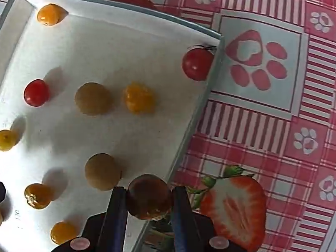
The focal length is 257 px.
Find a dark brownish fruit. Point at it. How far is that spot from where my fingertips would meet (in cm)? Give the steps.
Where the fingertips would meet: pixel (149, 201), depth ≈ 12.9 cm
Dark brownish fruit: pixel (147, 196), depth ≈ 11.8 cm
Ahead = object depth - fingertip depth = 11.8 - 12.9 = -1.1 cm
Right of the fingertips ≈ -0.1 cm
Down from the fingertips ≈ -0.6 cm
Total distance = √(ahead² + right² + down²) = √((-1.1)² + (-0.1)² + (-0.6)²) = 1.3 cm
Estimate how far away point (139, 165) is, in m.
0.189
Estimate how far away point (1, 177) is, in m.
0.233
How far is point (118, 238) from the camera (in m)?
0.087
